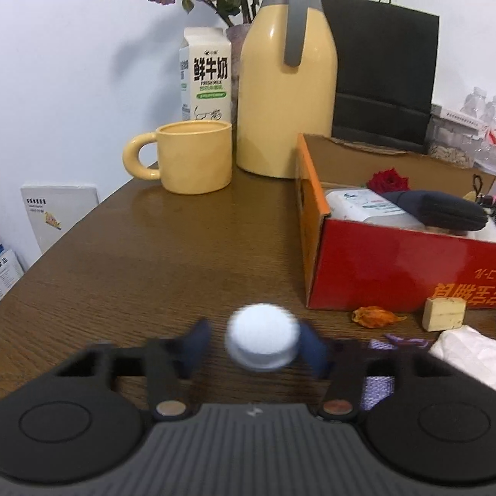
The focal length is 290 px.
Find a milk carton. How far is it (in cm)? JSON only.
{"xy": [205, 54], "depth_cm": 36.6}
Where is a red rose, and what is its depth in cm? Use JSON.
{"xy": [385, 181], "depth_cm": 32.1}
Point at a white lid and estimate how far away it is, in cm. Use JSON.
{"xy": [262, 336], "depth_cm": 14.6}
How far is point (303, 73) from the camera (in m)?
0.298
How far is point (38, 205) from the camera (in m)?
0.819
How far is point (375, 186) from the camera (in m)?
0.329
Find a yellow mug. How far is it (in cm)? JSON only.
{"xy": [194, 150], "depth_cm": 30.2}
